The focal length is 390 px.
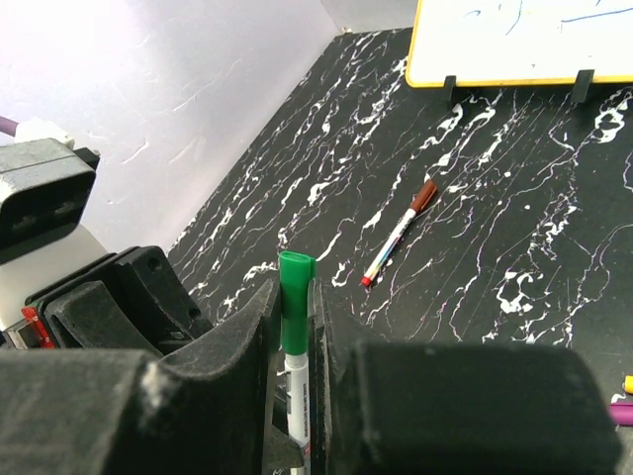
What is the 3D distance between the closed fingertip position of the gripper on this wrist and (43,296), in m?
0.11

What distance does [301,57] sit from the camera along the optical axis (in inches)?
31.57

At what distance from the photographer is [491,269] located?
0.36 metres

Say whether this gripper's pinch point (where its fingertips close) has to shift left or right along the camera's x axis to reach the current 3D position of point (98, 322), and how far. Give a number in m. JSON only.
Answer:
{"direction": "left", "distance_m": 0.081}

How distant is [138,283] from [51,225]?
0.04 metres

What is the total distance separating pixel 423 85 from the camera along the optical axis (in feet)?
1.68

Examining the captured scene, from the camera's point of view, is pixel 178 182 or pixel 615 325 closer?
pixel 615 325

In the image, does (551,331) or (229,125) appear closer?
(551,331)

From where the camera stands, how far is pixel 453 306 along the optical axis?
362mm

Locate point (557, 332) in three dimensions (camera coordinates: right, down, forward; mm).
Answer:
(189, 72, 303)

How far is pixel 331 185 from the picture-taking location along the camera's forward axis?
556 mm

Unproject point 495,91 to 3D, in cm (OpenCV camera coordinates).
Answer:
(21.9, -18.4, 47.5)

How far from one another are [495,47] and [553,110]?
0.328 ft

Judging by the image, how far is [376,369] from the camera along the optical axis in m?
0.03

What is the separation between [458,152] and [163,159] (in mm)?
511

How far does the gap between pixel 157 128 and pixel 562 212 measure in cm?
62.6

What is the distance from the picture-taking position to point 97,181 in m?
0.65

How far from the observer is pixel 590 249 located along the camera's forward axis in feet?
1.05

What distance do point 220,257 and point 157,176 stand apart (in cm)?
21.8

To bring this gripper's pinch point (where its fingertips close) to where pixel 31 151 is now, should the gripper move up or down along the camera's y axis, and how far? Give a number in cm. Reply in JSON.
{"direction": "up", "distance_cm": 5.1}

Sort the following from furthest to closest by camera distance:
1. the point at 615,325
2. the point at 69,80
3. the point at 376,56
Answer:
the point at 376,56
the point at 69,80
the point at 615,325

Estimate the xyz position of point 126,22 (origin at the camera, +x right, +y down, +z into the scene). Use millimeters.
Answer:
(-302, -345, 607)

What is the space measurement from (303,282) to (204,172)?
66.8cm

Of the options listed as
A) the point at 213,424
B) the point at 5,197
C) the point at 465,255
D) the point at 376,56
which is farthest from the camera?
the point at 376,56

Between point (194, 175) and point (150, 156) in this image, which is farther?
point (194, 175)

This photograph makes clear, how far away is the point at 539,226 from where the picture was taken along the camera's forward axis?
0.36 m

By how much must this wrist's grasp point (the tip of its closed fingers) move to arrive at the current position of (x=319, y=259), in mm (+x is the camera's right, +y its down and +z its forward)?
(12, 7, 341)
